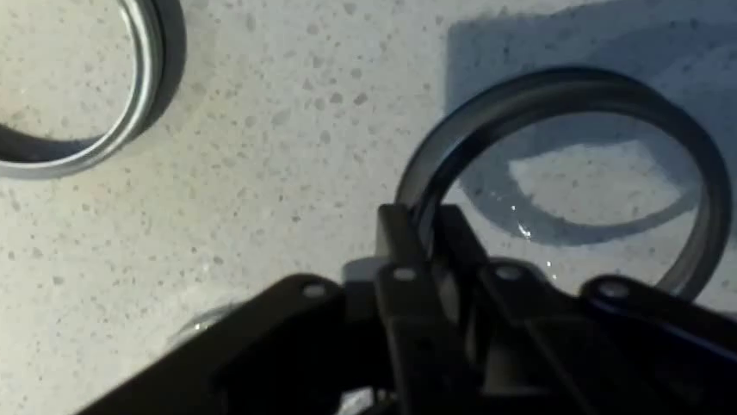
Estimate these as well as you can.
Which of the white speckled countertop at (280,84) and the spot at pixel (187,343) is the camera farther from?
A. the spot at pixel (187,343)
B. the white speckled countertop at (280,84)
B
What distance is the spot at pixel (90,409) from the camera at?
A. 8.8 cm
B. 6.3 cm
A
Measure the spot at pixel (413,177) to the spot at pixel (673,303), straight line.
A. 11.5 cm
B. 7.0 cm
B
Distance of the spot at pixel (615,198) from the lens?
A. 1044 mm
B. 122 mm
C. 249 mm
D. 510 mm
C
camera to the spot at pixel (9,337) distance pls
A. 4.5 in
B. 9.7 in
B
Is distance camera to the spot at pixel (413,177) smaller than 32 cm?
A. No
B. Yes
B
